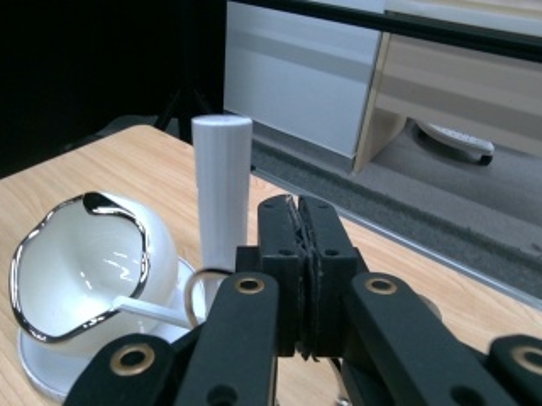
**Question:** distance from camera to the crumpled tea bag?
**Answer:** no crumpled tea bag in this image

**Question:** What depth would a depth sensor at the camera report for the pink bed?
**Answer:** not in the image

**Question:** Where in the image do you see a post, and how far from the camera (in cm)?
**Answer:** <221, 188>, 13.4 centimetres

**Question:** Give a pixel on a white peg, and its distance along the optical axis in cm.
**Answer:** <148, 312>, 17.9 centimetres

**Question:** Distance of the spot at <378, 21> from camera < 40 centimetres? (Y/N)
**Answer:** N

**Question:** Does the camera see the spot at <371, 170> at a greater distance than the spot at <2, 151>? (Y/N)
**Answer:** Y

